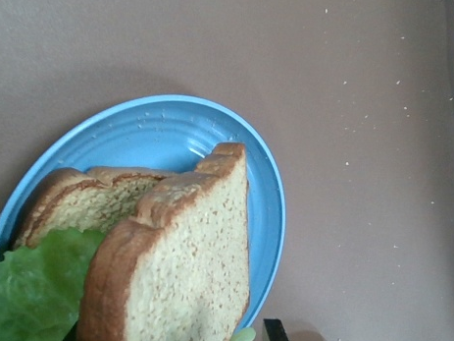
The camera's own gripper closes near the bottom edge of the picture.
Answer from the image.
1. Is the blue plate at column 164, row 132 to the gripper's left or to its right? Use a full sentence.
For alignment with the blue plate at column 164, row 132, the direction of travel is left.
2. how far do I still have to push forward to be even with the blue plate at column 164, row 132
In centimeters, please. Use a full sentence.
In the pointing direction, the distance still to close between the jaws and the blue plate at column 164, row 132 is 6.3 centimeters.
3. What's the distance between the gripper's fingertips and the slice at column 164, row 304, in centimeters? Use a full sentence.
The straight-line distance between the gripper tips and the slice at column 164, row 304 is 3.3 centimeters.
